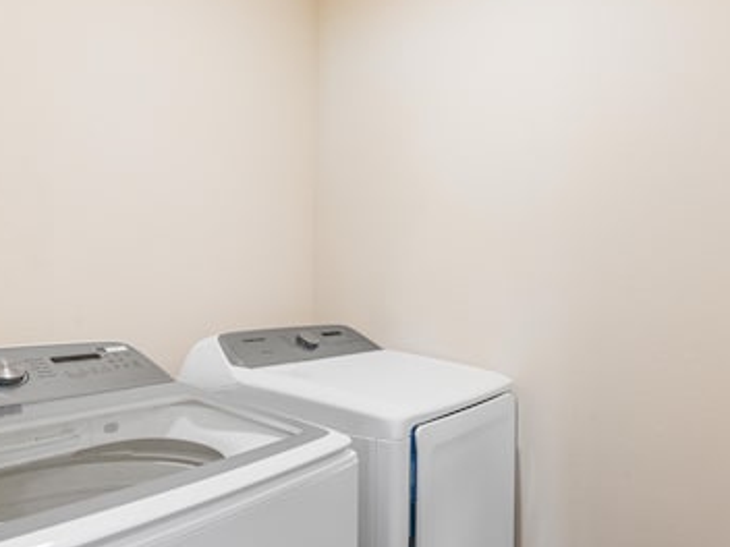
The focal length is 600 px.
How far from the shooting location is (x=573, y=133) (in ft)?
5.69

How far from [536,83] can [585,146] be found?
261mm

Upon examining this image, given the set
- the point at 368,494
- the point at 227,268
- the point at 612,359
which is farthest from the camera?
the point at 227,268

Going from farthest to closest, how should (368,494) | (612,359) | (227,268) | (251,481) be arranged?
(227,268) → (612,359) → (368,494) → (251,481)

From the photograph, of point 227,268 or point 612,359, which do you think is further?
point 227,268

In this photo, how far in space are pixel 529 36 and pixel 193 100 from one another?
1.05m

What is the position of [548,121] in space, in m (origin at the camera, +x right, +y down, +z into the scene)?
(0.57, -0.47, 1.78)

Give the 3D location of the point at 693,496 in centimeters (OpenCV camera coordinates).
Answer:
(89, 60, 152)

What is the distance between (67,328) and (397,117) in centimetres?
122

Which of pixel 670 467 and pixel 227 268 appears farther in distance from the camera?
pixel 227 268

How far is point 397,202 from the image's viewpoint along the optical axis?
211cm

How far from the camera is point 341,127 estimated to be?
2277 mm

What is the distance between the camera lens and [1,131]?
4.96 ft

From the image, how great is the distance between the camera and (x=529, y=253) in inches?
71.3

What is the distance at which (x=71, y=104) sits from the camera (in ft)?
5.38

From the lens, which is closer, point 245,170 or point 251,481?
point 251,481

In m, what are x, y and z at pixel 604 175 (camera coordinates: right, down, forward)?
(0.70, -0.29, 1.68)

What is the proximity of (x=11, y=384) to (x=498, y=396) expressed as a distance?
117cm

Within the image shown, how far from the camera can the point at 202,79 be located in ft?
6.37

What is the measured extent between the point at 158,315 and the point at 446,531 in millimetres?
1023

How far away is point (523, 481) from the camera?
1.80 metres

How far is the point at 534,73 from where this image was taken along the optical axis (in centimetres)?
181

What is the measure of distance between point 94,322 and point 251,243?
0.59m
